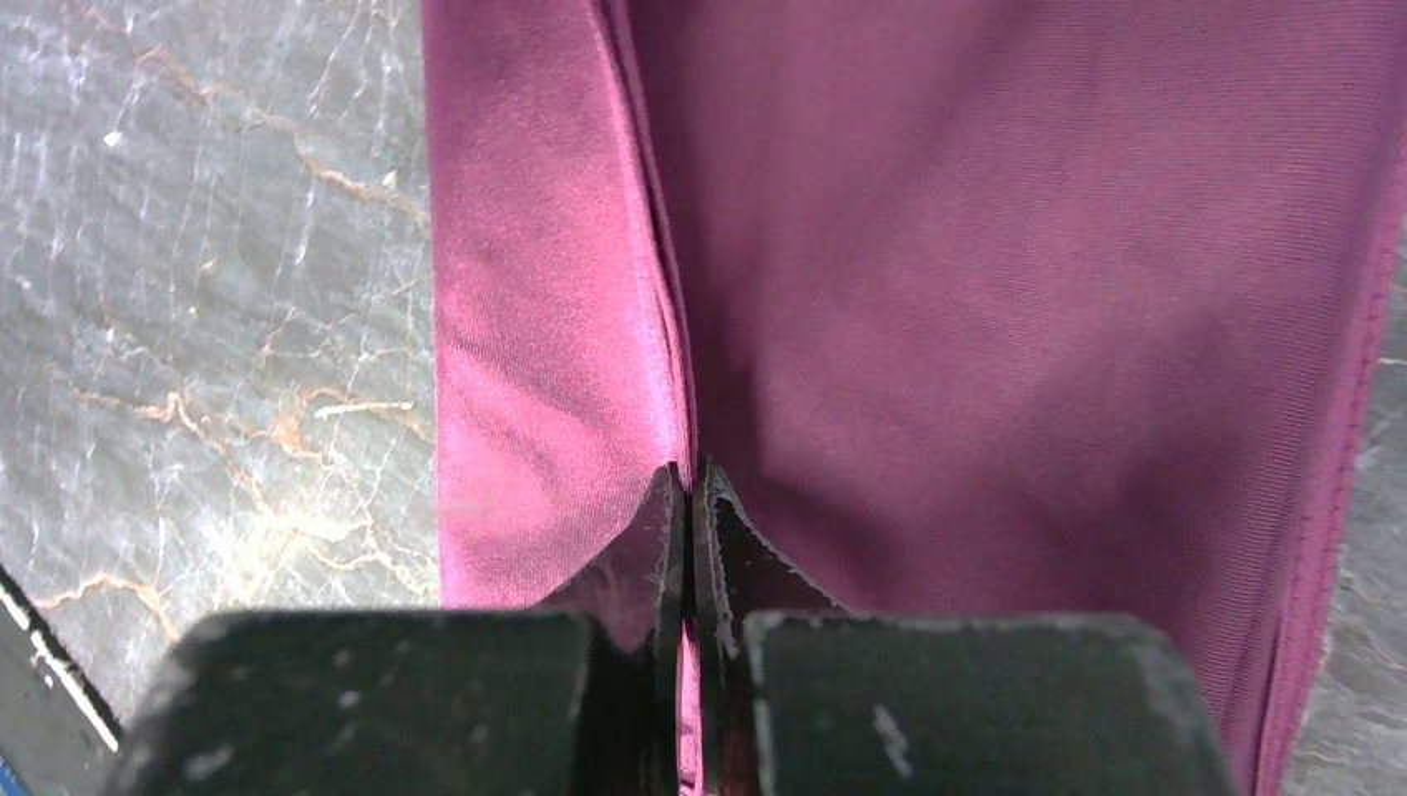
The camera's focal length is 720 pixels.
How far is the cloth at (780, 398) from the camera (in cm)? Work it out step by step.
Real span ≈ 17.9 cm
Edges: (438, 398), (1364, 398)
Span in the image = 1364 - 438 = 926 px
Depth = focal length × real span / span in the image = 720 × 17.9 / 926 = 13.9 cm
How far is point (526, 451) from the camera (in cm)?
16.6
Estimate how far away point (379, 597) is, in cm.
19.3
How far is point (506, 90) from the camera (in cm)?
15.9
